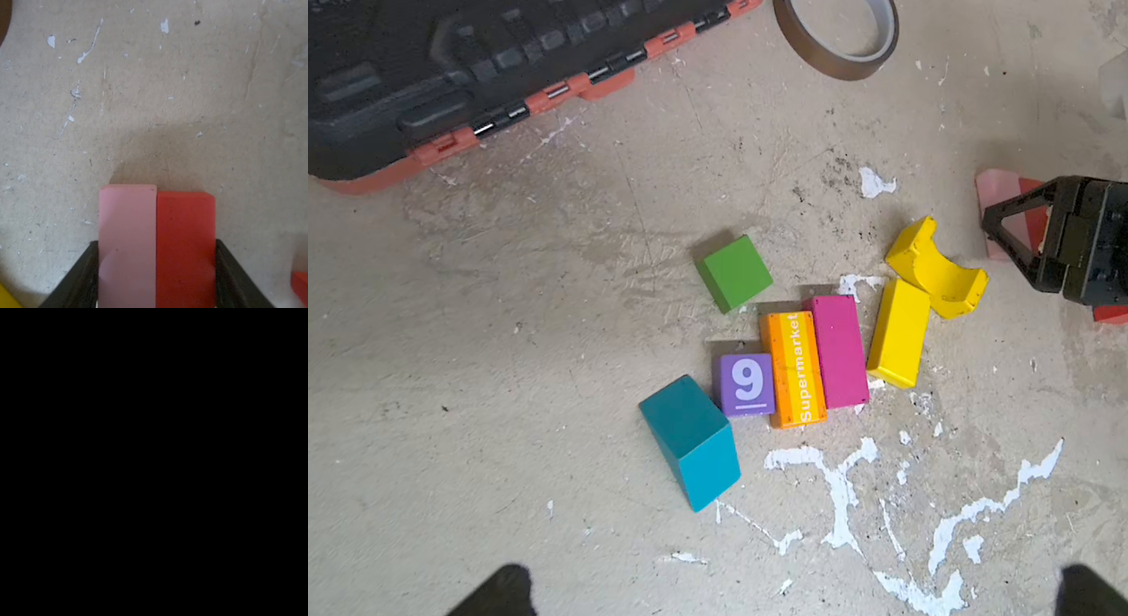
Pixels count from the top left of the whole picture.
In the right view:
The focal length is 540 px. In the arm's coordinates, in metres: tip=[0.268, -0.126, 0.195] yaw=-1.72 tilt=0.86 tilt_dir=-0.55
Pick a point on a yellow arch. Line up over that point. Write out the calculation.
Yellow arch: pixel (936, 269)
Going straight down, the gripper lands at: (623, 526)
Error right in the picture ≈ 0.184 m
Error up in the picture ≈ 0.142 m
Picture right, in the arm's axes = (cos(yaw), sin(yaw)) = (cos(-1.72), sin(-1.72)) = (-0.149, -0.989)
Picture up, in the arm's axes = (-sin(yaw), cos(yaw)) = (0.989, -0.149)
Move = error right × picture right + error up × picture up = 0.184 × (-0.149, -0.989) + 0.142 × (0.989, -0.149) = (0.113, -0.203) m
Target = tip + move = (0.268, -0.126) + (0.113, -0.203) = (0.381, -0.329) m
Distance to move = √(0.113² + (-0.203)²) = 0.232 m
Lined up before the move (within 0.02 m)? 0.232 ≥ 0.02, so no
